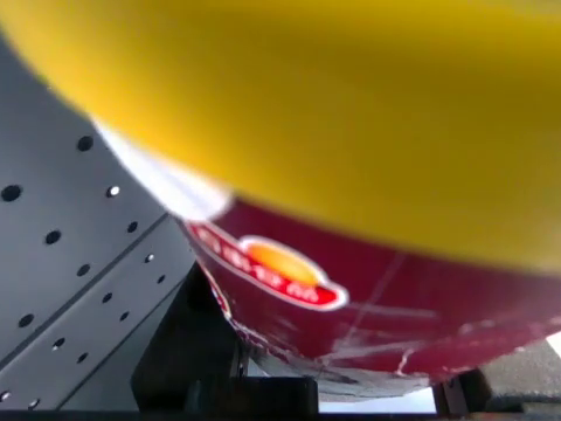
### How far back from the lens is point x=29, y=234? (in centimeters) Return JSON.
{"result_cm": 13.0}

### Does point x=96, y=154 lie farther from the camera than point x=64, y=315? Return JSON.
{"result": false}

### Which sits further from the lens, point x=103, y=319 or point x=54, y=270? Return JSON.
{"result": "point x=103, y=319"}

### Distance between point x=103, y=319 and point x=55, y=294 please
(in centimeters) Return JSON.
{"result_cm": 3.6}

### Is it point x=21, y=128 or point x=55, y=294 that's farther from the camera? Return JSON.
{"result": "point x=55, y=294"}

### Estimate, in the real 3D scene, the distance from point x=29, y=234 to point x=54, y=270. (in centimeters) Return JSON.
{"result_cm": 2.2}

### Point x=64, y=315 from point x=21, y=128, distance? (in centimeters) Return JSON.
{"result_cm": 8.6}

